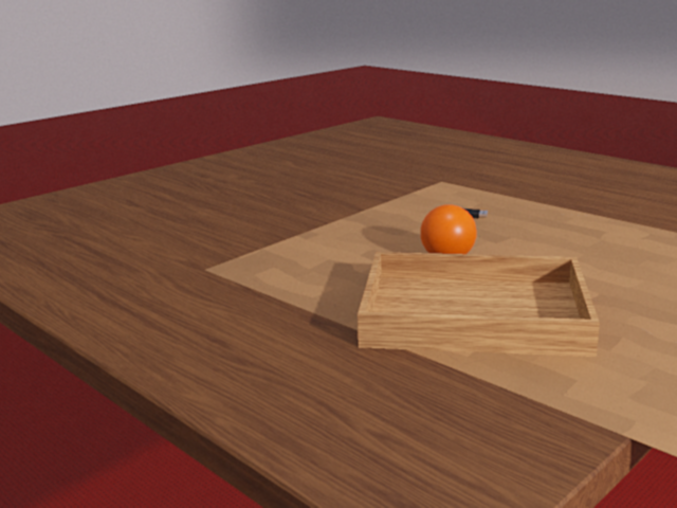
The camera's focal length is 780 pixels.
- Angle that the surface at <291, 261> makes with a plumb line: 90 degrees
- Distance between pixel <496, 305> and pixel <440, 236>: 109 mm
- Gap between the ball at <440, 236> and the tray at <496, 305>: 32 mm
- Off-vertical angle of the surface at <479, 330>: 0 degrees
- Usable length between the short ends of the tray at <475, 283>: 175 mm
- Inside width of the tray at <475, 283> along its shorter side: 124 mm
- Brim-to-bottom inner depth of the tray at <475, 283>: 24 mm
